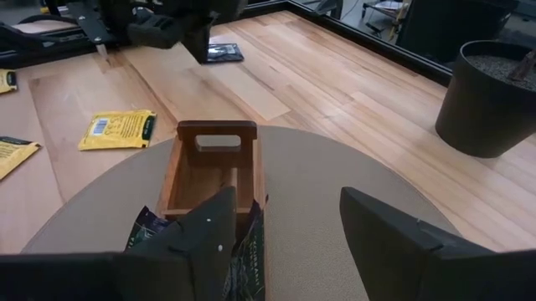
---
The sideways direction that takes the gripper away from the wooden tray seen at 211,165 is right.
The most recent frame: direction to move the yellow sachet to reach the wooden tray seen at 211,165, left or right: right
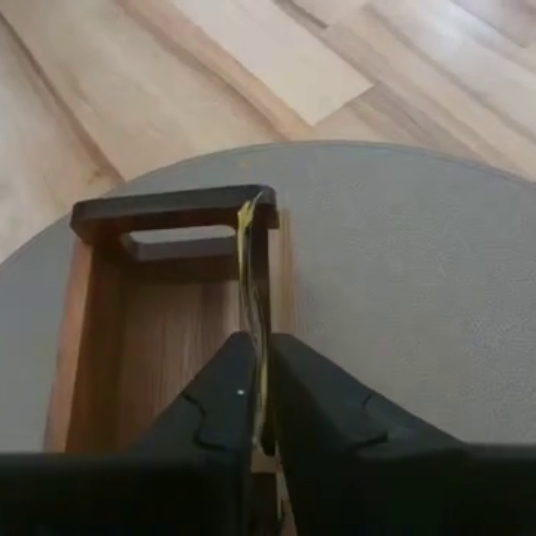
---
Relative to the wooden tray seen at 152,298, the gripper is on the right.
